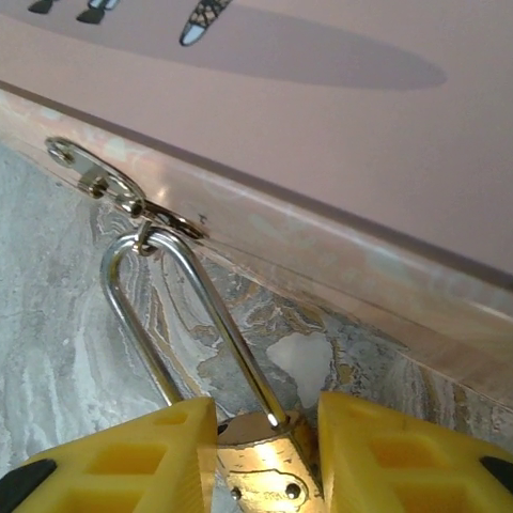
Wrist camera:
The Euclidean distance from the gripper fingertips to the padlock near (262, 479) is 1.6 cm.
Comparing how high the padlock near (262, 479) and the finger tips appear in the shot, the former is lower.
